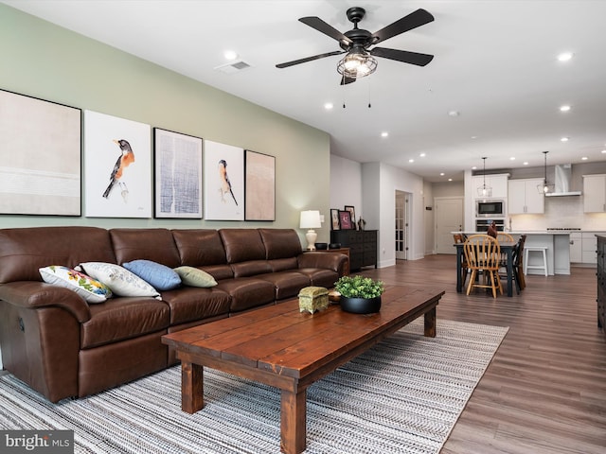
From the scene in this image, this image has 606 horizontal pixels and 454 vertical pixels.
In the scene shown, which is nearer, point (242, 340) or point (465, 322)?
point (242, 340)

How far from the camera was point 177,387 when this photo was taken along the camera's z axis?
233 centimetres

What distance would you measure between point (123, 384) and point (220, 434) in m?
0.95

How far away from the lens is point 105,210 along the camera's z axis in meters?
3.37

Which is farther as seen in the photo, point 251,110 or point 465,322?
point 251,110

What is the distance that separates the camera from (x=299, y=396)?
1.59m

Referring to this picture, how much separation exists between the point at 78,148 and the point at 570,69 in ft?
16.1

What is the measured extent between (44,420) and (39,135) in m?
2.14

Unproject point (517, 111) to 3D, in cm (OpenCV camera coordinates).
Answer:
(307, -166, 528)

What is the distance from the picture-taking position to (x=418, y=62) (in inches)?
117

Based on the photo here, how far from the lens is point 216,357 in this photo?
5.84ft

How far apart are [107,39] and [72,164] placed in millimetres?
1180

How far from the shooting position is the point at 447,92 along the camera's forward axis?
459 cm

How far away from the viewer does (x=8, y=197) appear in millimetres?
2762

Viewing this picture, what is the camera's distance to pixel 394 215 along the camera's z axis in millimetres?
10156

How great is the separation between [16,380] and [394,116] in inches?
209

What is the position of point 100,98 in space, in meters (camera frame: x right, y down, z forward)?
(-1.84, -1.17, 3.36)

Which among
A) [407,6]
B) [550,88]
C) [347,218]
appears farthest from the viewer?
[347,218]

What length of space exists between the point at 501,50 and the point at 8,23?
4.17 metres

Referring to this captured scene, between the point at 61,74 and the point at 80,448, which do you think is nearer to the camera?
the point at 80,448

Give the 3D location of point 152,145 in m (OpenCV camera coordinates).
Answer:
(-1.53, -0.84, 3.77)

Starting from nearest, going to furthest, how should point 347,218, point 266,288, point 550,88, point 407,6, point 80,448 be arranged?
point 80,448, point 407,6, point 266,288, point 550,88, point 347,218

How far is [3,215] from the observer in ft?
9.07
